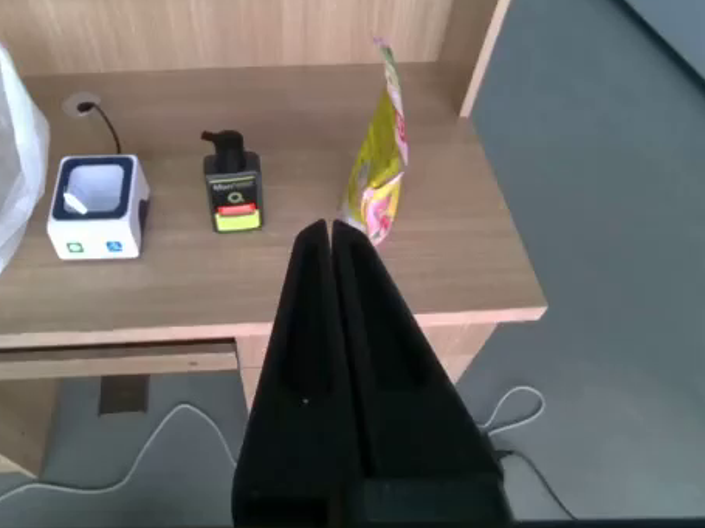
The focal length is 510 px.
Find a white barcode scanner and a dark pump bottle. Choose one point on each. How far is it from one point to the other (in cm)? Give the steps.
White barcode scanner: pixel (96, 208), depth: about 58.2 cm
Dark pump bottle: pixel (231, 191), depth: about 57.0 cm
Gap across the image: about 15.7 cm
Depth gap = 58.2 - 57.0 = 1.2 cm
Straight-line distance = sqrt(gap across the image^2 + depth gap^2) = sqrt(15.7^2 + 1.2^2) = 15.7 cm
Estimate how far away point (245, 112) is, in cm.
75.0
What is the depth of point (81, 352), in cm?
63.7
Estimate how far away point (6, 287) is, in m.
0.574
